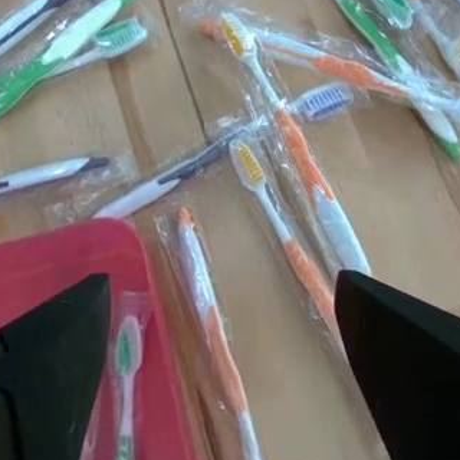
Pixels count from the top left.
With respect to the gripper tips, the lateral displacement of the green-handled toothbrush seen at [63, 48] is 8.6 centimetres left.
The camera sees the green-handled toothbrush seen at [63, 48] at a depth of 28.3 centimetres.
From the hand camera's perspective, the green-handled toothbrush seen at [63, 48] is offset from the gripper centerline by 5.2 centimetres up.
